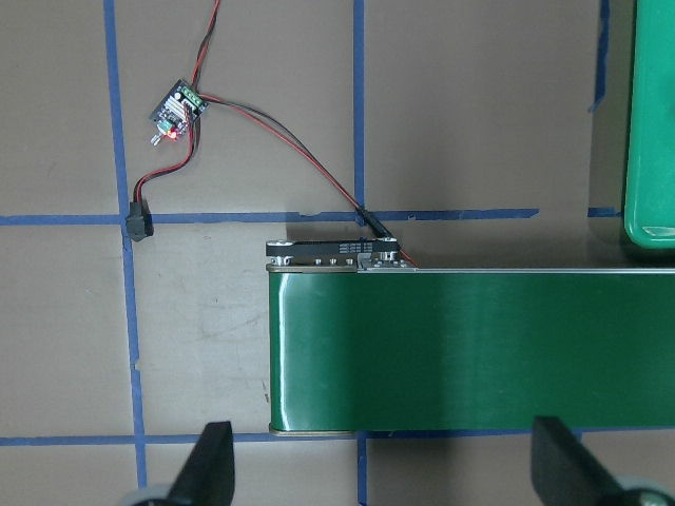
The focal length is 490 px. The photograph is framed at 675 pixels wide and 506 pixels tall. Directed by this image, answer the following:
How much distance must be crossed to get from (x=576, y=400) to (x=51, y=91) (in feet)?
1.913

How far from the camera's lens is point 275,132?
19.17 inches

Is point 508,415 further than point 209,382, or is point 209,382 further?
point 209,382

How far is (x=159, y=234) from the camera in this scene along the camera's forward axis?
1.631ft

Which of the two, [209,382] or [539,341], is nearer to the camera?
[539,341]

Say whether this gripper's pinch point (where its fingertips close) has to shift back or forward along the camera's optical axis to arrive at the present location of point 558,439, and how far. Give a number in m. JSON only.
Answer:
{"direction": "back", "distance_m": 0.032}

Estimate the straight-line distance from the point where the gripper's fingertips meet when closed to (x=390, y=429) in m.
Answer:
0.312

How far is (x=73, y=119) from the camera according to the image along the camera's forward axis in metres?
0.480

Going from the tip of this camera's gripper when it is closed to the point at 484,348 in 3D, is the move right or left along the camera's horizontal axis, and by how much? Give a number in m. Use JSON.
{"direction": "right", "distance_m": 0.119}

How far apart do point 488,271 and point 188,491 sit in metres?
0.370

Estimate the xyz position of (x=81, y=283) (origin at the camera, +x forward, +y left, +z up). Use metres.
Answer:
(0.501, 0.265, -0.029)

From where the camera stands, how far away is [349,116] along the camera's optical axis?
487 mm

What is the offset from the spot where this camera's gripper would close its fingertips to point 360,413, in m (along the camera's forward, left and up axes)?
(0.289, -0.006, -0.088)

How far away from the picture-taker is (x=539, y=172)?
1.640ft

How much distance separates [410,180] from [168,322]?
0.290 m

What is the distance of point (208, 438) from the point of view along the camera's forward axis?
0.440 feet

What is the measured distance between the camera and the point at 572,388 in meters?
0.454

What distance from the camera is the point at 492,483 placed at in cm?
54.3

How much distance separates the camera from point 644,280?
44.4 cm

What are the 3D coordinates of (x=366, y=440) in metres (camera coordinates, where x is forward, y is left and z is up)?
(0.532, -0.028, -0.202)

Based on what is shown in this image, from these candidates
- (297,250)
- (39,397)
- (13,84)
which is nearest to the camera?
(297,250)

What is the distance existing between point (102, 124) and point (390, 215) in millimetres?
299

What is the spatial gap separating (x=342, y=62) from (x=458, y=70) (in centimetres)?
11.5

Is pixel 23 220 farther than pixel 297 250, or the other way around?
pixel 23 220

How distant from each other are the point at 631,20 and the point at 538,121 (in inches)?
5.23

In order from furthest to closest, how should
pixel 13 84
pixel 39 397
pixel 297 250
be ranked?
pixel 39 397
pixel 13 84
pixel 297 250

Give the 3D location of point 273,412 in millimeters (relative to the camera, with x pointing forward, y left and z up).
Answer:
(452, 62, -146)
